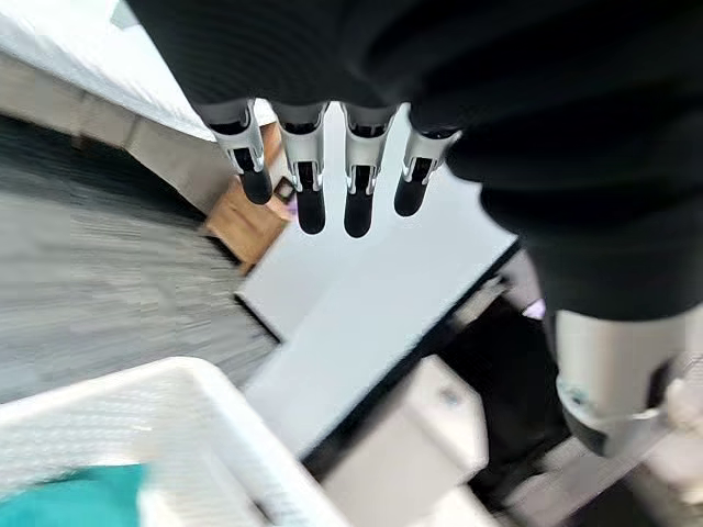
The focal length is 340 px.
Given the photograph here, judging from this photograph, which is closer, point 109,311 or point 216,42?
point 216,42

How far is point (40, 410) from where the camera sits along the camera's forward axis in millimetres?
219

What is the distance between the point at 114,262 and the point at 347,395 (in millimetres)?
1278

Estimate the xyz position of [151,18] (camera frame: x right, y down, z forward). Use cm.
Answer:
(-3.9, -4.9, 6.4)

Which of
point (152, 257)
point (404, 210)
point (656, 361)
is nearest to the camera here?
point (656, 361)

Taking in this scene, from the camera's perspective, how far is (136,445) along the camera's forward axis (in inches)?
11.86

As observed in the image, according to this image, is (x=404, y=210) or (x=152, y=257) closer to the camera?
(x=404, y=210)

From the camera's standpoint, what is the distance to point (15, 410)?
208 millimetres

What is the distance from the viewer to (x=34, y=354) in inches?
31.69

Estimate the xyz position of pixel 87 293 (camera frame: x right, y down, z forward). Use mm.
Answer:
(-837, 32, 1064)

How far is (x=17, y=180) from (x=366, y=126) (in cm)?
176.2

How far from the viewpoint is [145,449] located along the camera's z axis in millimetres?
310

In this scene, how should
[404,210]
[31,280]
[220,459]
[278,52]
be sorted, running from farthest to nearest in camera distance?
[31,280]
[220,459]
[404,210]
[278,52]

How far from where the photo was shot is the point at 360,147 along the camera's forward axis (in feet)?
0.478

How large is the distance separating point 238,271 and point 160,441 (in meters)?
1.635

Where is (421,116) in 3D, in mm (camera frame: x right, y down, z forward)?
(12, -32, 67)

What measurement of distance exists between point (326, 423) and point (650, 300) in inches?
12.84

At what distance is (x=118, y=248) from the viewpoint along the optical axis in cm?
134.1

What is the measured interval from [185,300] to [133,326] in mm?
293

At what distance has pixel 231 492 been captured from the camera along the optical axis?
30.9 centimetres

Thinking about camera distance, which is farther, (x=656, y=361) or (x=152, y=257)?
(x=152, y=257)

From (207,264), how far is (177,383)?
153.1 centimetres

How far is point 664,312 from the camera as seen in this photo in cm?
9.7
